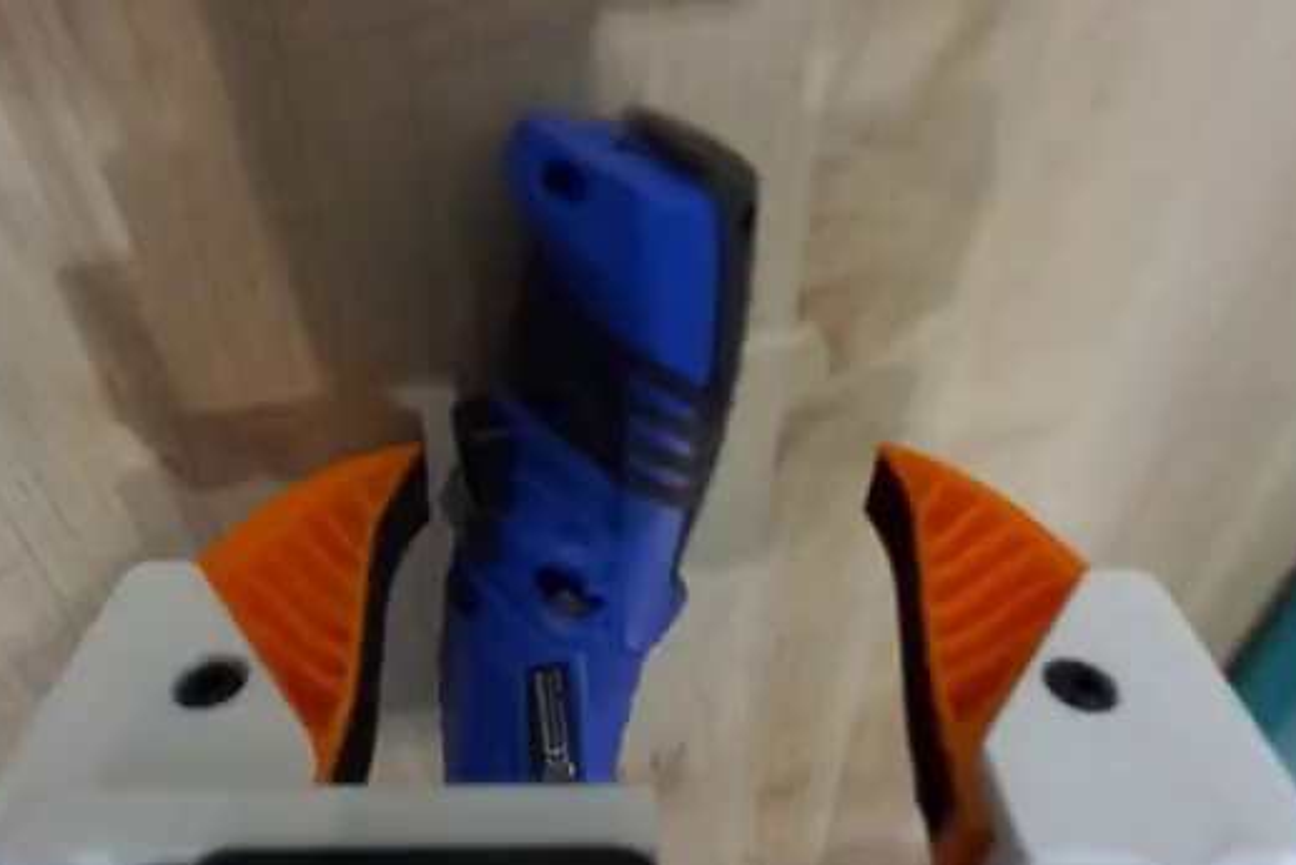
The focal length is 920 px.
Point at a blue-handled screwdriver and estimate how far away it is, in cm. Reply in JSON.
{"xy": [597, 414], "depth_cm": 16.1}
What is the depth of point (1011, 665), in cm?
11.2
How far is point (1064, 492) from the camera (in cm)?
28.7
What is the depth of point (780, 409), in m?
0.231
